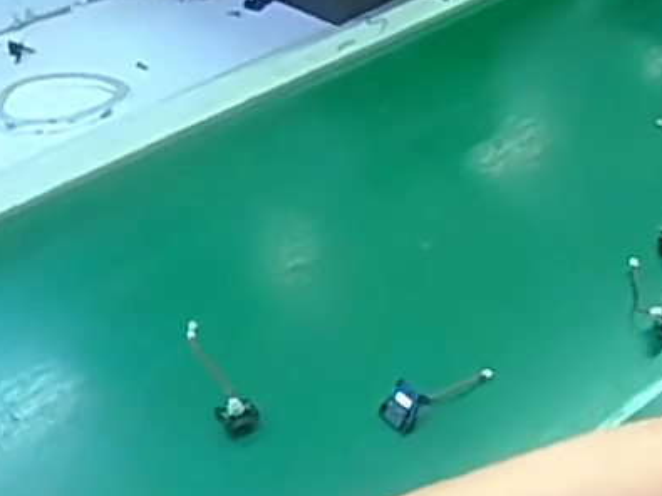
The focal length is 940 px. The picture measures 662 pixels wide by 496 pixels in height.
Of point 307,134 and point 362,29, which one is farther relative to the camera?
point 362,29

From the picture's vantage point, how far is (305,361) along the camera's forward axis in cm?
74.6

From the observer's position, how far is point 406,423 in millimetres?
507

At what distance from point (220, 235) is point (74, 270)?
0.400ft

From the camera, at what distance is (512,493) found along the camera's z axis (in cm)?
33.5

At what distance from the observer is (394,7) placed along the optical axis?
904mm

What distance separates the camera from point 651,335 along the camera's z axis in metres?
0.561

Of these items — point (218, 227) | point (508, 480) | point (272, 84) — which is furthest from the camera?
point (272, 84)

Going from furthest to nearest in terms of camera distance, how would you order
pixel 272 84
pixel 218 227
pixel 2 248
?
pixel 272 84, pixel 218 227, pixel 2 248

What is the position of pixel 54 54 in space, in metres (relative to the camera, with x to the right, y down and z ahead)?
(-0.263, -0.184, 0.880)

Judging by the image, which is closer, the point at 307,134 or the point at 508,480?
the point at 508,480

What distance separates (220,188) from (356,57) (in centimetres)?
17.5

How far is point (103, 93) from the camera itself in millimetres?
805

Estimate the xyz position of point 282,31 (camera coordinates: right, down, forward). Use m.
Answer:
(-0.046, -0.203, 0.883)

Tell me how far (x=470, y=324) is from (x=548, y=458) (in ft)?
1.345

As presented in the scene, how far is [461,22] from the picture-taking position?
0.888m

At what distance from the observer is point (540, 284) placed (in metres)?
0.737

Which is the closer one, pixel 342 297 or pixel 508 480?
pixel 508 480

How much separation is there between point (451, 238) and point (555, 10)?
0.309 m

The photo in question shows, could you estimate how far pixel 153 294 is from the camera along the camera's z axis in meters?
0.708

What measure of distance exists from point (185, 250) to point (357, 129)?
0.171m

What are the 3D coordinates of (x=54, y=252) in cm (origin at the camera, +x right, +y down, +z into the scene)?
(-19.9, 0.3, 66.7)

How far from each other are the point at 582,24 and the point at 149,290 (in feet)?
1.652
